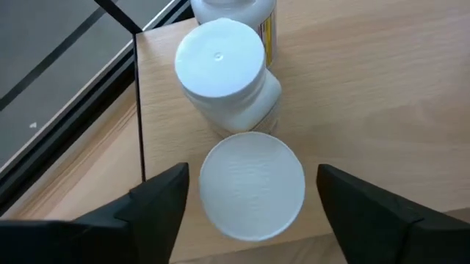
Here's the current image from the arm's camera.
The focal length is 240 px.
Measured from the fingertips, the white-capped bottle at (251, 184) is 0.4 inches away.
